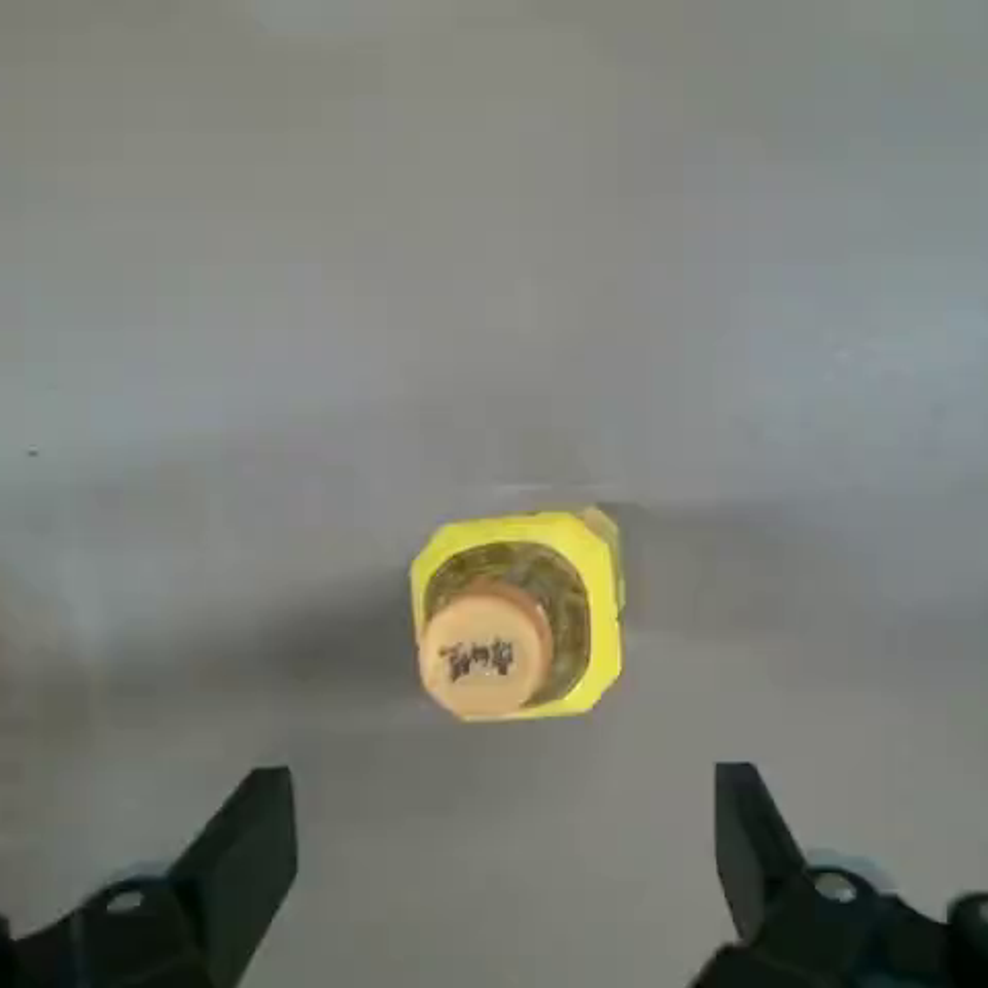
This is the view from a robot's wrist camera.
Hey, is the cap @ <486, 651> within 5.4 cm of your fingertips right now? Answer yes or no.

Yes.

